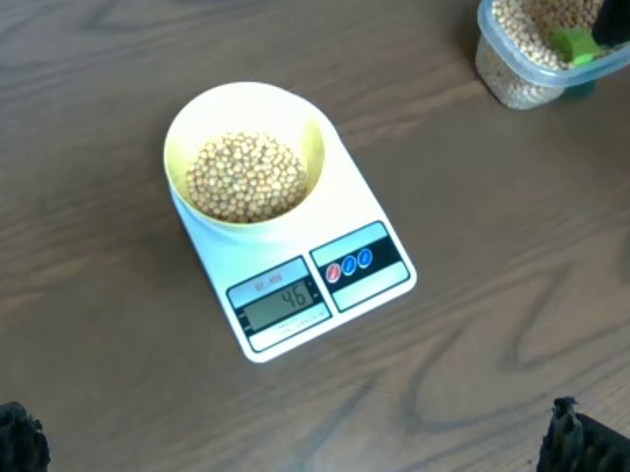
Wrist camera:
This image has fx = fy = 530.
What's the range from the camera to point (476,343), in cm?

43.1

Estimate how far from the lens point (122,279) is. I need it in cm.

42.7

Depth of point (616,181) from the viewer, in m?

0.502

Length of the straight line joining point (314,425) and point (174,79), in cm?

33.9

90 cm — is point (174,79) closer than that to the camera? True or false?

True.

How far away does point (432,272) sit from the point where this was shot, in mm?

451

